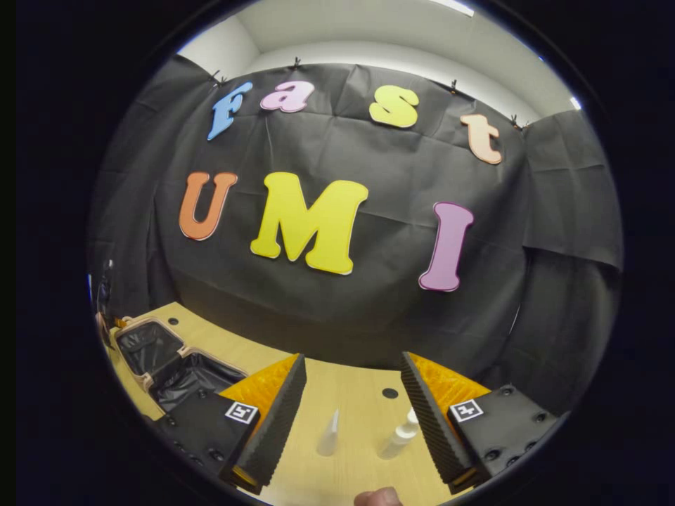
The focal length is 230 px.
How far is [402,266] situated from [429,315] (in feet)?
0.72

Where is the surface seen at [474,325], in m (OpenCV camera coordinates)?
(0.501, 0.287, 0.697)

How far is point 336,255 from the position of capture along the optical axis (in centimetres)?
71.6

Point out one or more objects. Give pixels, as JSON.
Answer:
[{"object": "pale conical tube", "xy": [330, 434]}, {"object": "small clear pump bottle", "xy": [399, 436]}]

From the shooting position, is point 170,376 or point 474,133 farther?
point 474,133

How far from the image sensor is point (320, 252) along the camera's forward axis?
71.7 cm

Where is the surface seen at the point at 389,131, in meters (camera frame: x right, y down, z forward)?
(0.169, -0.476, 0.678)

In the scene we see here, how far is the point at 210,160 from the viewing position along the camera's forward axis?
0.68 metres

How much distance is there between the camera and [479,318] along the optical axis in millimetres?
695

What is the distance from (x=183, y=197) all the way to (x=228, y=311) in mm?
511

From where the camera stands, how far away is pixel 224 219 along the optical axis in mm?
728

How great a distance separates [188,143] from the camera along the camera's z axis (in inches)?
24.95

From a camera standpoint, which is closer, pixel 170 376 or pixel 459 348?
pixel 170 376

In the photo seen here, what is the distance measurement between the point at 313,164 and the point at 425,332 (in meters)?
0.74

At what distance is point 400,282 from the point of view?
2.270 ft

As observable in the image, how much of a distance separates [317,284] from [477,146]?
81.7cm

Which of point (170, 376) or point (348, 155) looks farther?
point (348, 155)

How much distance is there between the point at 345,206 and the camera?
27.82 inches
